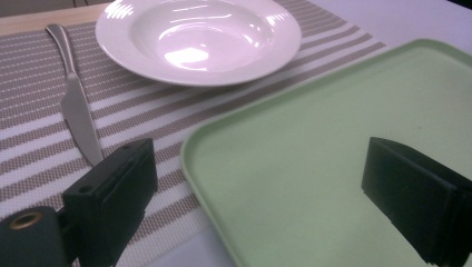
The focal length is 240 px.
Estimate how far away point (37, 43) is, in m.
0.264
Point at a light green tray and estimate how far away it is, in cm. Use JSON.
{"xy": [274, 158], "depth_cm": 19.3}
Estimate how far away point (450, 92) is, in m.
0.272
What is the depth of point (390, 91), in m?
0.261
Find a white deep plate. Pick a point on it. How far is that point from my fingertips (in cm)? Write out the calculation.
Where the fingertips would meet: pixel (256, 149), depth ≈ 11.4 cm
White deep plate: pixel (197, 42), depth ≈ 28.2 cm
Forward = object depth - fingertip depth = 28.2 - 11.4 = 16.8 cm
Right of the fingertips ≈ -5.5 cm
Down from the fingertips ≈ -11.4 cm
Straight-line distance = √(forward² + right² + down²) = √(16.8² + (-5.5)² + (-11.4)²) = 21.0 cm
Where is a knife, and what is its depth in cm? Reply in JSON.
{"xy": [74, 105], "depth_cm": 20.7}
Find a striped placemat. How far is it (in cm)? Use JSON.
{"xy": [143, 108], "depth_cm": 21.5}
